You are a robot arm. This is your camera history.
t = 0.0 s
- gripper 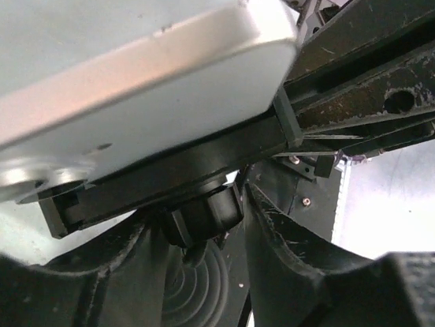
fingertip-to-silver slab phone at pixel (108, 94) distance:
10.7 centimetres.
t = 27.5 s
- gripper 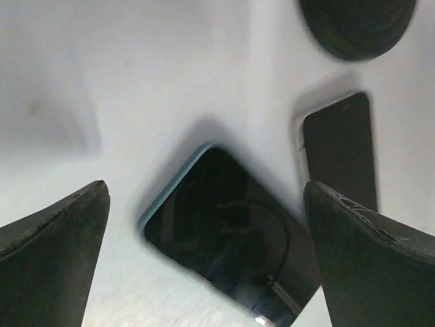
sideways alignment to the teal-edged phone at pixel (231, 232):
Right by 1.6 centimetres.
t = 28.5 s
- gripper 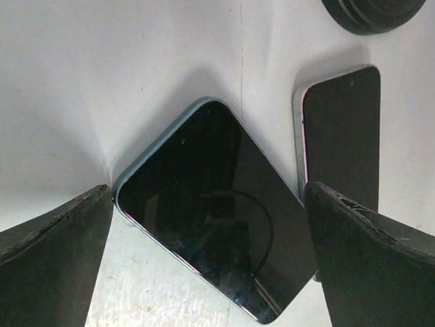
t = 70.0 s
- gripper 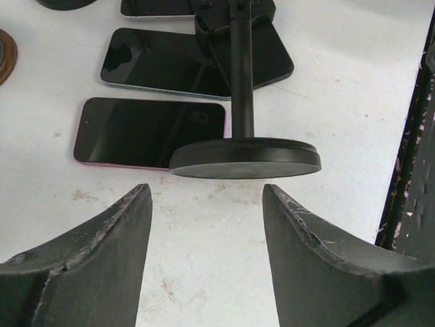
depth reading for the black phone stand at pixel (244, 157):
21.5 centimetres.
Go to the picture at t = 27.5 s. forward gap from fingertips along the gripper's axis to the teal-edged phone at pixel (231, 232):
1.0 centimetres.
